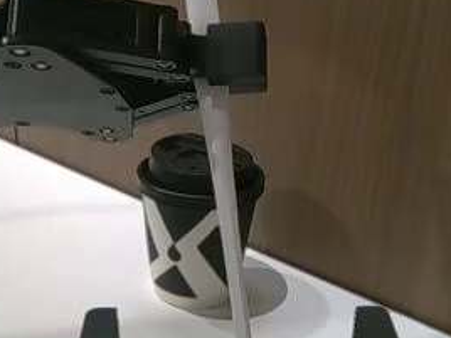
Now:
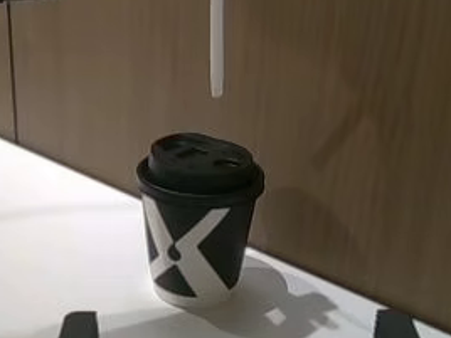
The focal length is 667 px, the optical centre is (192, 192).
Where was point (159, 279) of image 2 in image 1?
[158, 280]
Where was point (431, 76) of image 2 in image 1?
[430, 76]
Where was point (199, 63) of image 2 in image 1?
hidden
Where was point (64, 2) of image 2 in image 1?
hidden
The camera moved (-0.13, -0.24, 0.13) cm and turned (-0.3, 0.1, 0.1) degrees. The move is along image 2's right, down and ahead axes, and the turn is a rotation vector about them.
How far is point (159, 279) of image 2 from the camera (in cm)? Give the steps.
Same point in image 1: (158, 280)
Lens distortion: small
Corrected for the turn = (158, 280) rotated by (0.3, -0.1, -0.1) degrees = (157, 277)
Shift in x = 157 - 159 = -2 px, too small to triangulate
Estimated depth ≈ 48.1 cm
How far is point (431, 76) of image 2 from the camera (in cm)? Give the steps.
Same point in image 1: (430, 76)
Lens distortion: small
Corrected for the turn = (430, 76) rotated by (0.3, -0.1, -0.1) degrees = (429, 72)
Shift in y = 72 - 76 = -4 px, too small to triangulate
Estimated depth ≈ 42.3 cm
